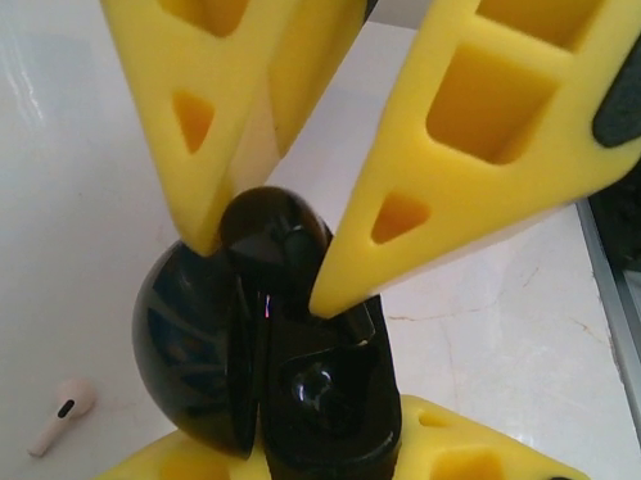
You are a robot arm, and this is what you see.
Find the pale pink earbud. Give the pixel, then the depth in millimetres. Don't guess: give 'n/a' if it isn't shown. 63,411, 204 mm
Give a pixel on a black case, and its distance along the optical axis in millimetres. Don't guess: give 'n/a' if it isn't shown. 204,356, 64 mm
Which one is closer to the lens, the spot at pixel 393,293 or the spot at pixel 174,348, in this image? the spot at pixel 174,348
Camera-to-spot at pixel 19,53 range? 442 mm
